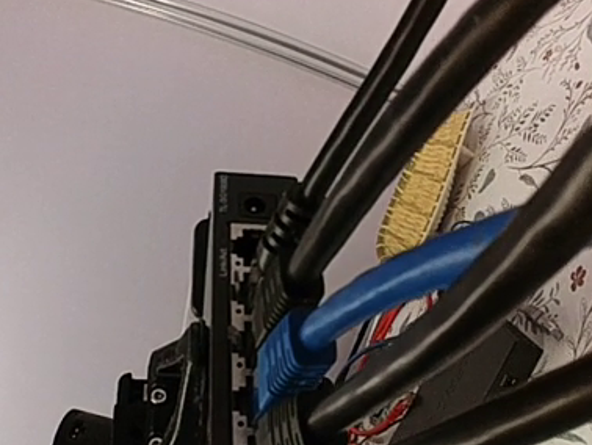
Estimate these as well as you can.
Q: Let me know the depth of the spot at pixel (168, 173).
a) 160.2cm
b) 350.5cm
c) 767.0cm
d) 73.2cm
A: d
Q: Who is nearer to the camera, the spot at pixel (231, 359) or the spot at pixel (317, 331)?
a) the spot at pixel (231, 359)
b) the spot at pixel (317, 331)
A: b
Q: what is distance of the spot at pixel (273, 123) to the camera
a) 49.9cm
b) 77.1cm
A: b
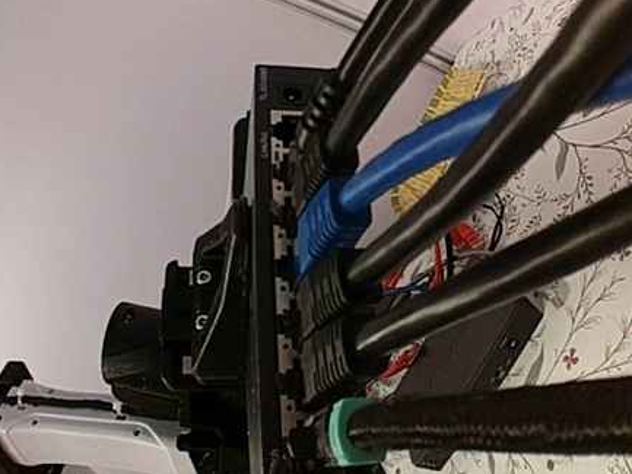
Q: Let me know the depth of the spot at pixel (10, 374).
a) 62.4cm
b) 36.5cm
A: b
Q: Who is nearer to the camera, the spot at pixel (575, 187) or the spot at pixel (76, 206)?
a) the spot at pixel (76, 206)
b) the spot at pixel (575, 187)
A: b
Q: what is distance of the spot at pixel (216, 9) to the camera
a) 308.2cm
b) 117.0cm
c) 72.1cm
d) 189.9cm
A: c
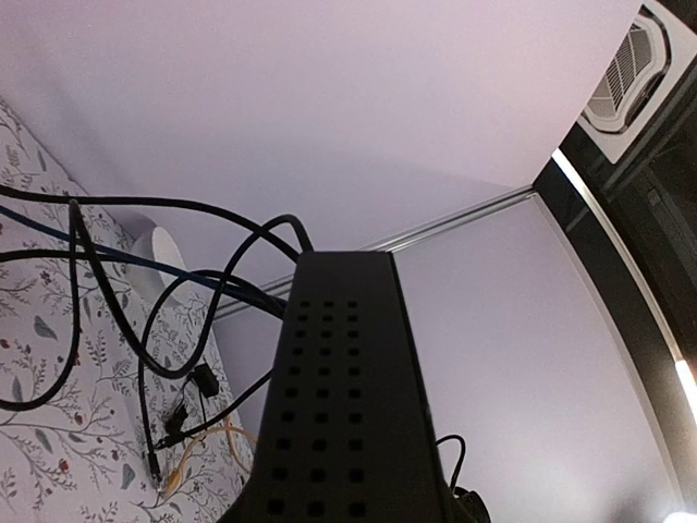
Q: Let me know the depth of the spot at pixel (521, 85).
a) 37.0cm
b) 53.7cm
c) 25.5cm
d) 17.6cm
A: b
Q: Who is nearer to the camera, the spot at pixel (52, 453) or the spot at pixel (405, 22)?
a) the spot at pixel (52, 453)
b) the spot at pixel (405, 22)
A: a
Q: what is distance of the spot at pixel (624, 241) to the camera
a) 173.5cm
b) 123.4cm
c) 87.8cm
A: a
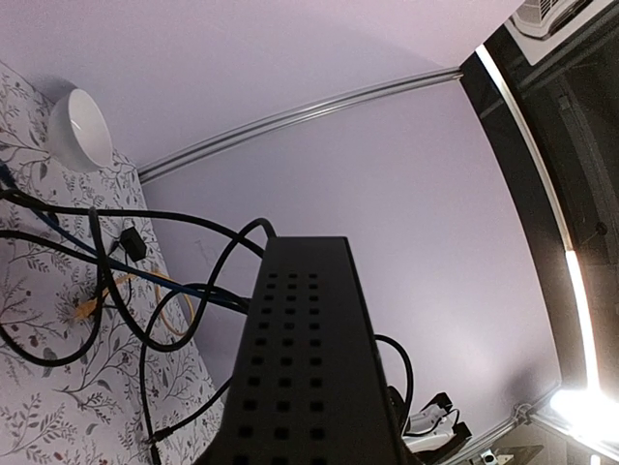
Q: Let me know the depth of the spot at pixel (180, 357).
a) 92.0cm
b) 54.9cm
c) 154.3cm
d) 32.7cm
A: b
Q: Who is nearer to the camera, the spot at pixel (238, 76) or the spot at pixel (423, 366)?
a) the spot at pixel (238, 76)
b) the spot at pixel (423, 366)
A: a
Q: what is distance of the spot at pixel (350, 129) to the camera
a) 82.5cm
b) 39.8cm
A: a
